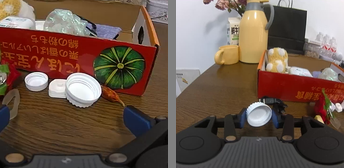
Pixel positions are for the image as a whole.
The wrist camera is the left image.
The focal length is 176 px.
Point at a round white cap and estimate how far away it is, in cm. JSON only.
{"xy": [36, 81], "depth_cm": 21.8}
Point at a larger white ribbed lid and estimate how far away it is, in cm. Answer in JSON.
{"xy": [83, 89], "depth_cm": 19.0}
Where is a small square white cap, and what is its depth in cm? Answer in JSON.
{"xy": [57, 88], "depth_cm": 20.8}
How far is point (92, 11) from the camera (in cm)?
39.4
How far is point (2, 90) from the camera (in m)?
0.191
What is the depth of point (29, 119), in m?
0.179
